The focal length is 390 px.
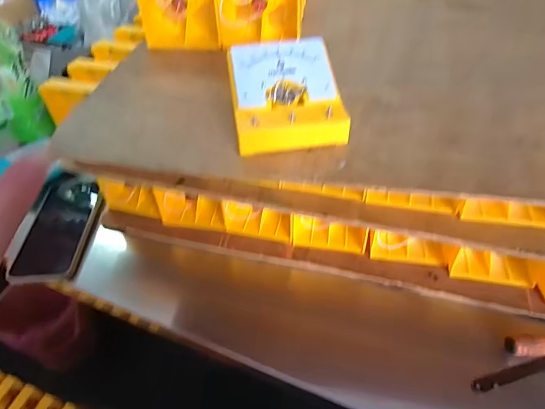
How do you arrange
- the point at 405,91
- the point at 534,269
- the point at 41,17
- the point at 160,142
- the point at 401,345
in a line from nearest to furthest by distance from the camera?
1. the point at 160,142
2. the point at 405,91
3. the point at 534,269
4. the point at 401,345
5. the point at 41,17

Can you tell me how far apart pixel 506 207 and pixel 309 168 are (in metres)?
0.200

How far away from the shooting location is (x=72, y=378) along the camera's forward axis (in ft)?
3.065

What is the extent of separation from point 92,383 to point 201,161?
90.0 cm

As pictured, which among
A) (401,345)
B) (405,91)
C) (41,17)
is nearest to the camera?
(405,91)

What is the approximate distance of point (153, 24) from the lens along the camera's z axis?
0.414m

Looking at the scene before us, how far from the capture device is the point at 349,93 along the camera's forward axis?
0.339 m

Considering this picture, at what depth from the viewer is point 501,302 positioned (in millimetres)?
404

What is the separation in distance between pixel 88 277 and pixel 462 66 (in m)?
0.767

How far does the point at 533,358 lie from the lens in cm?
36.0

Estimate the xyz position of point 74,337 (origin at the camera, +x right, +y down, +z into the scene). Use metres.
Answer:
(-0.490, 0.328, 0.970)

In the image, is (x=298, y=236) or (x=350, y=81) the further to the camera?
(x=298, y=236)

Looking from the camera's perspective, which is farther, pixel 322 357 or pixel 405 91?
pixel 322 357

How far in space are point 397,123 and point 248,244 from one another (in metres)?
0.232

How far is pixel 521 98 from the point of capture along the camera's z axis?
32.2 cm

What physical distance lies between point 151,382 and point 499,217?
0.943 m

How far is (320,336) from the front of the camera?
1.798ft

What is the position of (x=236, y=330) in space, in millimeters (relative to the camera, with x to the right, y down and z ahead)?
(-51, 177, 559)

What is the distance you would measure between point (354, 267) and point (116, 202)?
30.5 centimetres

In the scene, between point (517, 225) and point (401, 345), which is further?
point (401, 345)

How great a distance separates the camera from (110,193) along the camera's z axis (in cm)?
49.1

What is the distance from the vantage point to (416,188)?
0.857 feet

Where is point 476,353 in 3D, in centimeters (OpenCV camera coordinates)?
(22.6, 16.5, 44.5)
